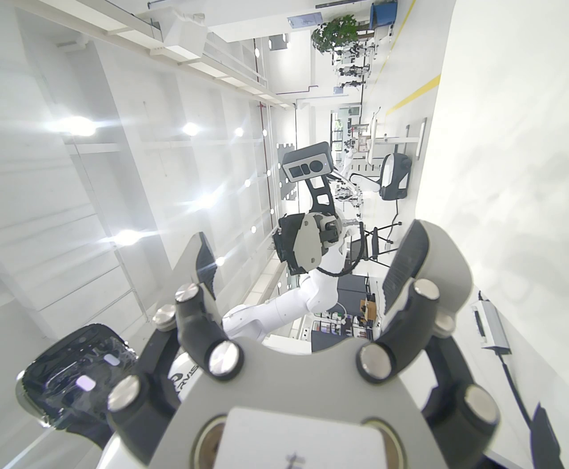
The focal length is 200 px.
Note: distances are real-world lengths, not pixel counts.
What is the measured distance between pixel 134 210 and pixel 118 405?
461.0 centimetres

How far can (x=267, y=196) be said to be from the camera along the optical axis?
7.962 meters

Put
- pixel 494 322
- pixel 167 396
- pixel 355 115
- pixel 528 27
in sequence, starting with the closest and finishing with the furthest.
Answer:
1. pixel 167 396
2. pixel 528 27
3. pixel 494 322
4. pixel 355 115

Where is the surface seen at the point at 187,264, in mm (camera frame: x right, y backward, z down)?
(-60, -104, 23)

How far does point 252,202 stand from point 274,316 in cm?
672.0

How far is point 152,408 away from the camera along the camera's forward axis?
6.4 centimetres

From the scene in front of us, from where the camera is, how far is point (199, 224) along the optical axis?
4920mm

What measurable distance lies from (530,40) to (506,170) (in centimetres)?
16.2

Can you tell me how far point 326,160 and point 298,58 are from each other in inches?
317.45

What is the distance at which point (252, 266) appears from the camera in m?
7.158

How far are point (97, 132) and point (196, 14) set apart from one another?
2415 mm

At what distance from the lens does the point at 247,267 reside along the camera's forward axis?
6.864 m

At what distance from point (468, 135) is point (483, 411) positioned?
456mm

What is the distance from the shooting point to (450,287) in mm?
84

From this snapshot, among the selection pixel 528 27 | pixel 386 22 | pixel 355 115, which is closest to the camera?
pixel 528 27

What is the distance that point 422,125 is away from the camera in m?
2.373

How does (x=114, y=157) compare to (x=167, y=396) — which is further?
(x=114, y=157)

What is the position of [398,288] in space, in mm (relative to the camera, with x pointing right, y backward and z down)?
(45, -92, 32)

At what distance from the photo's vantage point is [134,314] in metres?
3.867

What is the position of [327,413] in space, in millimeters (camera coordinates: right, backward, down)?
(7, -54, 53)

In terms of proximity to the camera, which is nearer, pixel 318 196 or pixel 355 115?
pixel 318 196

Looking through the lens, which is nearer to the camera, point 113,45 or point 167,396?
point 167,396

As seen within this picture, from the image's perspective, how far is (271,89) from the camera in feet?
23.102
